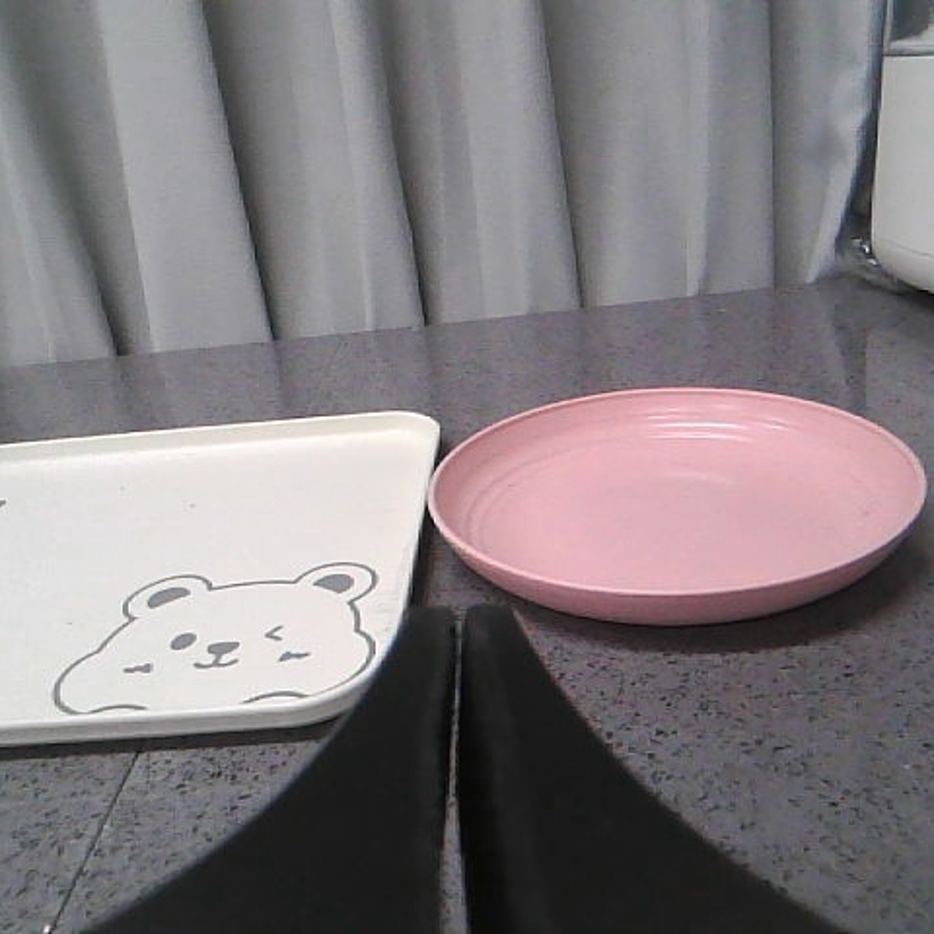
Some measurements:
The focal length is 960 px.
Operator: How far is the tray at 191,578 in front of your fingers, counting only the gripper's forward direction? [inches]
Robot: I'd say 10.5 inches.
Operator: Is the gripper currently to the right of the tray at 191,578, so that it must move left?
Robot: yes
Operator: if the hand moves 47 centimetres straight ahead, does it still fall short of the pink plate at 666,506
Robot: no
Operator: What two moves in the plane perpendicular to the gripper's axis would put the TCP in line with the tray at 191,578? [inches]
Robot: The alignment correction needed for the tray at 191,578 in the end effector's frame is 4.5 inches to the left and 5.3 inches down.
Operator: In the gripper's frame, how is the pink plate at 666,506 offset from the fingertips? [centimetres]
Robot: Go 9.3 centimetres to the right, 10.8 centimetres down and 27.9 centimetres forward.
